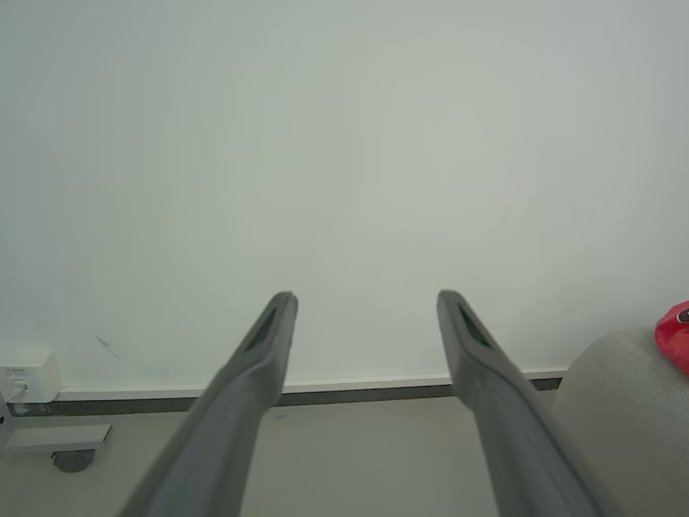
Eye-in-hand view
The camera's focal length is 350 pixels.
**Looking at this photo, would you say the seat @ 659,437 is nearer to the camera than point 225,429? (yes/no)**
No

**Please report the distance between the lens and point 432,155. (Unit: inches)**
25.0 inches, roughly.

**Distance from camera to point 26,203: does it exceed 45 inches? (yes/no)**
No

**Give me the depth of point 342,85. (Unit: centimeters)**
The camera is 57.6 centimeters from point 342,85.

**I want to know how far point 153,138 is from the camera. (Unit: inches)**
22.5 inches.

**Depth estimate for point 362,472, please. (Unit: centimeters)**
Looks like 65.2 centimeters.

